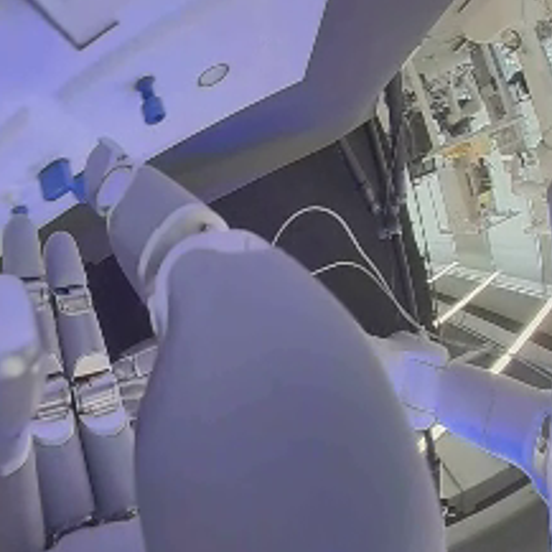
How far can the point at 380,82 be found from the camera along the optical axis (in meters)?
0.45

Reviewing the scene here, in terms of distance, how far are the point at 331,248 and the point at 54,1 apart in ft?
2.35

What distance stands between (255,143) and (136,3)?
360mm

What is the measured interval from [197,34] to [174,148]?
16.2cm

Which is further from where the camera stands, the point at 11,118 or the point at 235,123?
the point at 235,123

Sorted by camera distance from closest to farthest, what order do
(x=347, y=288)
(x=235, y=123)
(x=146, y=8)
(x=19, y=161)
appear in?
(x=146, y=8) < (x=19, y=161) < (x=235, y=123) < (x=347, y=288)

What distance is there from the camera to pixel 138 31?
0.450 feet

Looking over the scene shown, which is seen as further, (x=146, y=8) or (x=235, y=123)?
(x=235, y=123)

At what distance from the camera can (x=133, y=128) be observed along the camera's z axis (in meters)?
0.22

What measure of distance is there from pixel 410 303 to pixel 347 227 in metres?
0.19

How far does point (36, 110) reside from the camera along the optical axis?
0.464ft

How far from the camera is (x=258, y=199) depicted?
2.398 ft

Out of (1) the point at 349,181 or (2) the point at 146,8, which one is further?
(1) the point at 349,181

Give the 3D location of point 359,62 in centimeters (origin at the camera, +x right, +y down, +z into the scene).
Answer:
(9.6, -17.5, 34.2)

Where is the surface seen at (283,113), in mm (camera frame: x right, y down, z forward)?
(14, -148, 386)

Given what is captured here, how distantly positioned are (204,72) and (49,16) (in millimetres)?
131

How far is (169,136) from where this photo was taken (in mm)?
276

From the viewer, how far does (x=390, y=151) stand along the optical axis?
804mm

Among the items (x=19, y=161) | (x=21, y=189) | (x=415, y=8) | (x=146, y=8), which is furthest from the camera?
(x=415, y=8)

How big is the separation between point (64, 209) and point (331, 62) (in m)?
0.29

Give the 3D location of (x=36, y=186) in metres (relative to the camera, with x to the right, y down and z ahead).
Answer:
(-0.172, -0.058, 0.208)

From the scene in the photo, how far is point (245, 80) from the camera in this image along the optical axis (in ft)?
0.83

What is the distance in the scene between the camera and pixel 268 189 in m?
0.73
